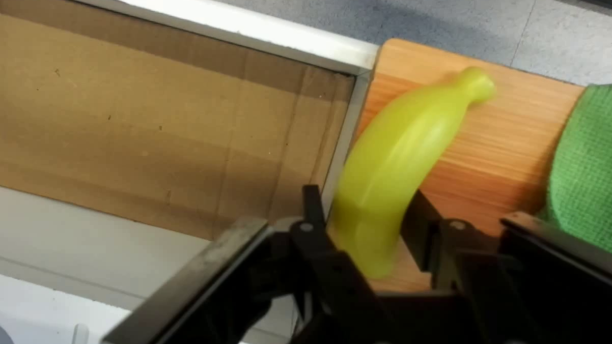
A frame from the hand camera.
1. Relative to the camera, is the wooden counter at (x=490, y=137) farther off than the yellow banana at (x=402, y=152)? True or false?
True.
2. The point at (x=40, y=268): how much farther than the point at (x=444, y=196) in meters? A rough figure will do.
0.04
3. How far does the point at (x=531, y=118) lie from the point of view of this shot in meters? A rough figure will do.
0.16
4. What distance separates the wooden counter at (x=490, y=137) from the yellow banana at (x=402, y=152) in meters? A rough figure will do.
0.05
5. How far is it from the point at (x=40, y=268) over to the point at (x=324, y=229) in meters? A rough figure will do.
0.18
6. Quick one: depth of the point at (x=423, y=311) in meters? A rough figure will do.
0.09
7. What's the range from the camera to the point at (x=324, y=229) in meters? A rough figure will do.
0.13
